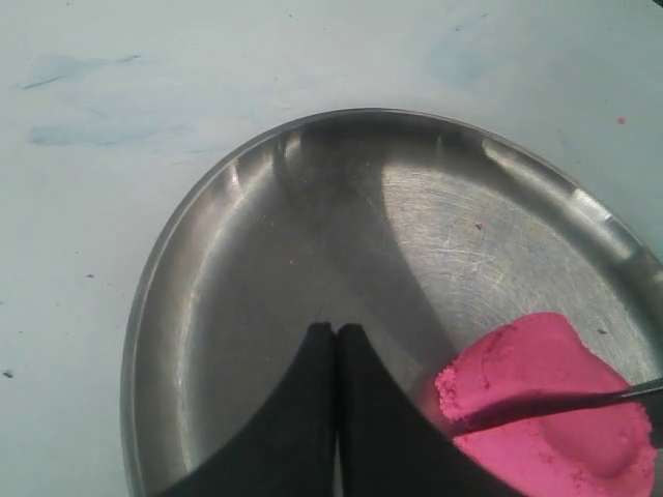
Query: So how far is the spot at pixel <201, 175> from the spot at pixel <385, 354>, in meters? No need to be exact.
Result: Straight line: 0.11 meters.
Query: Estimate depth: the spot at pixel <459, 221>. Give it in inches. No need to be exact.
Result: It's about 10 inches away.
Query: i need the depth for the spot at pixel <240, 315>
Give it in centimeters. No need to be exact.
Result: Roughly 19 centimeters from the viewpoint.
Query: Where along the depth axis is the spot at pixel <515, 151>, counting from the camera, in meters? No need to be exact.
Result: It's roughly 0.27 meters from the lens.
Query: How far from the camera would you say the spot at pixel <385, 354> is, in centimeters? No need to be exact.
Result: Its depth is about 19 centimeters.
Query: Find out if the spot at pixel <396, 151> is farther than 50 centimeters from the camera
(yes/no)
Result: No.
